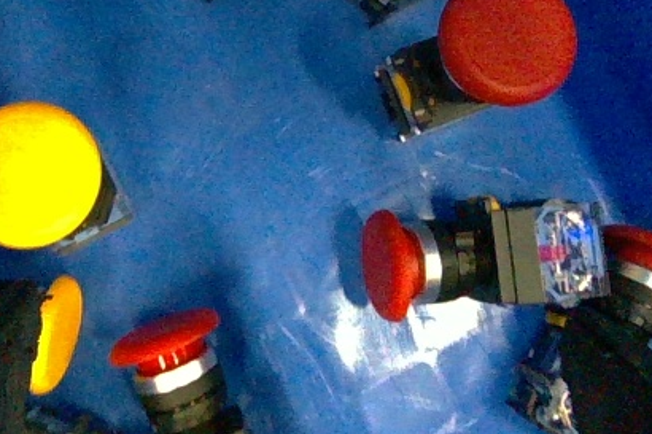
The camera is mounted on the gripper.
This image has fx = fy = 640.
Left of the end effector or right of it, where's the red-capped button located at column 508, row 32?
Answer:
right
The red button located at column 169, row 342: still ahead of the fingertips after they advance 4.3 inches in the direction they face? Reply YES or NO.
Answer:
NO
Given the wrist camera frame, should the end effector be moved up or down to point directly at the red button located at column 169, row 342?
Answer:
down
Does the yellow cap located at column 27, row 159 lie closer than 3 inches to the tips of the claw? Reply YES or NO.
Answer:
NO
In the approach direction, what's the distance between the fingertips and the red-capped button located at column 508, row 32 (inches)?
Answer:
3.5 inches
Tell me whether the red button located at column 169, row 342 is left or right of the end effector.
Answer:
left
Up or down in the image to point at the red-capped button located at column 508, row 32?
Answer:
up
